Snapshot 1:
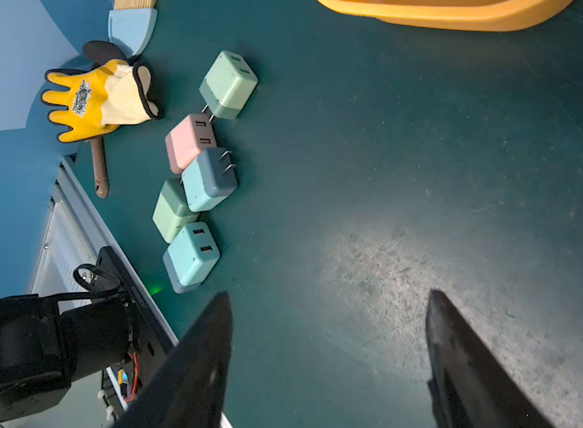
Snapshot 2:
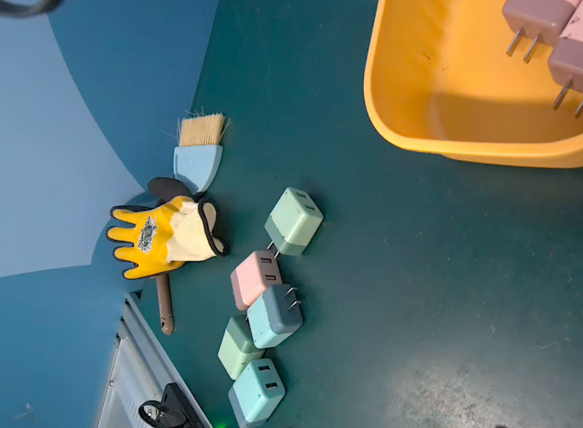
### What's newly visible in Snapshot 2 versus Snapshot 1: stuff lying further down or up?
up

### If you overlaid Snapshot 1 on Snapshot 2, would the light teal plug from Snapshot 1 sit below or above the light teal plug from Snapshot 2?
above

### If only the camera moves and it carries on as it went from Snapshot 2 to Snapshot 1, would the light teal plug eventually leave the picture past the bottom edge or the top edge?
the top edge

